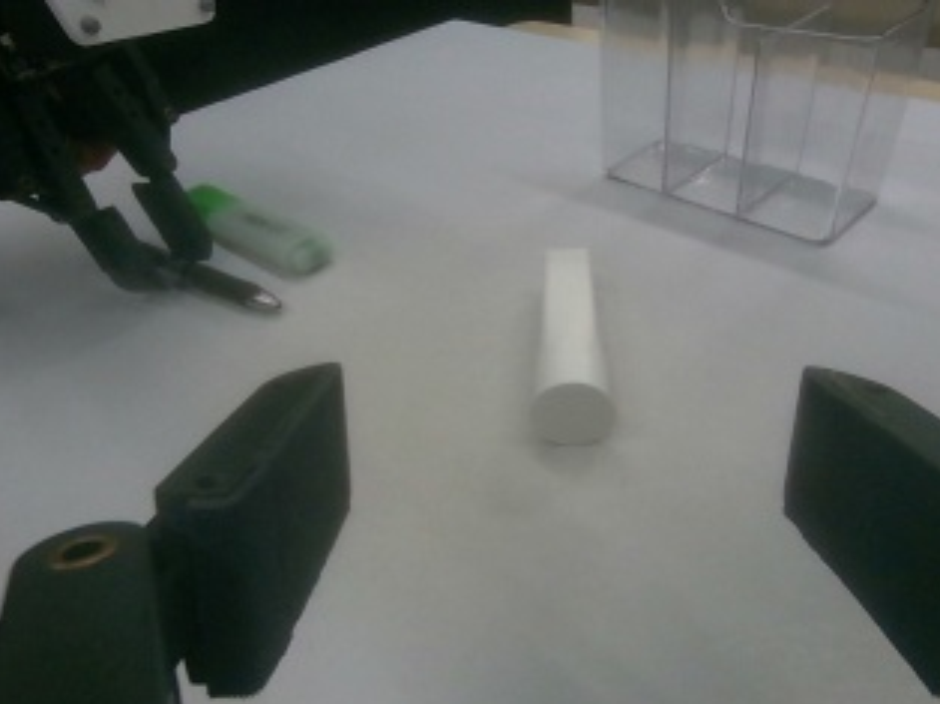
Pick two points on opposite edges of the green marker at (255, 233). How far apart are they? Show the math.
True size ~ 2.6 cm
Opposite edges: (245, 257), (265, 210)
Size in pixels = sqrt((265 - 245)**2 + (257 - 210)**2) = 51 px
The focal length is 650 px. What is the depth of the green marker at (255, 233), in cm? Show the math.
Depth = focal length * true size / size in pixels = 650 * 2.6 / 51 = 33.1 cm
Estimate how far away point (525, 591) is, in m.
0.175
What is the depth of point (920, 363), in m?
0.225
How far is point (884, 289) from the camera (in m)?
0.259
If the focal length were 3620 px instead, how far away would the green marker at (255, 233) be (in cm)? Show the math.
Depth = focal length * true size / size in pixels = 3620 * 2.6 / 51 = 184.5 cm
